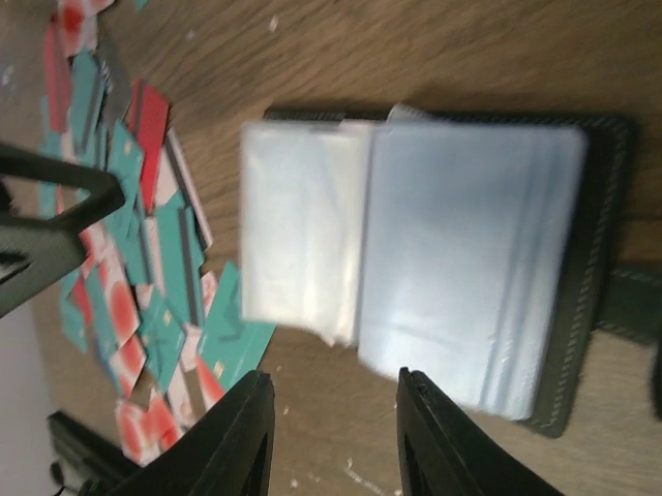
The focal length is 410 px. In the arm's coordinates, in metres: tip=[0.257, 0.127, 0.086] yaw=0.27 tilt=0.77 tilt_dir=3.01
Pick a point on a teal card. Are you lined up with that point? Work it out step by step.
Teal card: pixel (233, 343)
Going straight down, the gripper lands at: (451, 325)
Gap right in the image ≈ -0.152 m
Gap up in the image ≈ -0.053 m
Image right, in the arm's axes = (cos(yaw), sin(yaw)) = (cos(0.27), sin(0.27)) = (0.964, 0.267)
Image up, in the arm's axes = (-sin(yaw), cos(yaw)) = (-0.267, 0.964)
Move = gap right * image right + gap up * image up = -0.152 * (0.964, 0.267) + (-0.053) * (-0.267, 0.964) = (-0.132, -0.092) m
New position = tip + move = (0.257, 0.127) + (-0.132, -0.092) = (0.125, 0.035) m
Distance to move = sqrt((-0.132)^2 + (-0.092)^2) = 0.161 m
Lined up (within 0.02 m)? 0.161 >= 0.02, so no
